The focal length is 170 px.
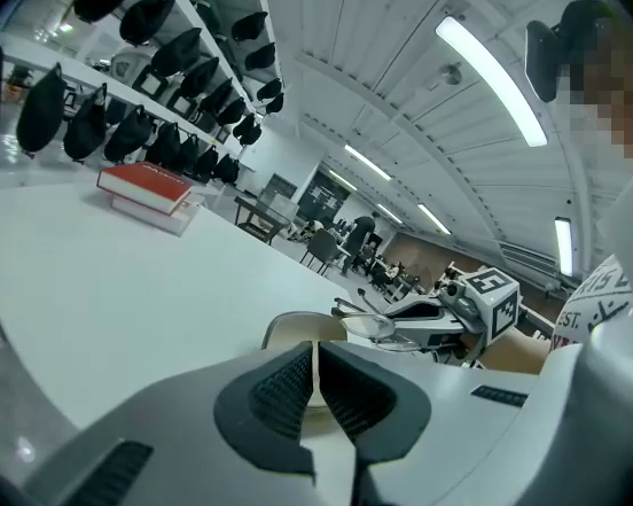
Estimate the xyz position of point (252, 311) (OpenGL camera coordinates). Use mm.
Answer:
(-109, -100, -277)

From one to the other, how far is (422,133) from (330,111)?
6.427 feet

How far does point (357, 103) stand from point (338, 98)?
1.223 ft

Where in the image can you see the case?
[294,331]

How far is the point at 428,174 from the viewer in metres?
2.973

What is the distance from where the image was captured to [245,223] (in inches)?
82.85

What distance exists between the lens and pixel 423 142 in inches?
83.41

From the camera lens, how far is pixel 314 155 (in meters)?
4.437

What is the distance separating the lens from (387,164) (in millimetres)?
3744

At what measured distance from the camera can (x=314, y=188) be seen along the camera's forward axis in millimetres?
4552

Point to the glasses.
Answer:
(373,326)

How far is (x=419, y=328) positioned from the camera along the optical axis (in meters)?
0.172

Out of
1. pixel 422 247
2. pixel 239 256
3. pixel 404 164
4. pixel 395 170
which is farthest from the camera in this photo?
pixel 422 247

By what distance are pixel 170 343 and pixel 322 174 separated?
16.002 ft

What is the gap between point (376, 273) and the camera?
176.67 inches

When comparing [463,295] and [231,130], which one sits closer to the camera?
[463,295]

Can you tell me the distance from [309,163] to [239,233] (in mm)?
4634

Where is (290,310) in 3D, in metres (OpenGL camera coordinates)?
(-0.054, -0.121, -0.350)

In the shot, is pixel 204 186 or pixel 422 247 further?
pixel 422 247
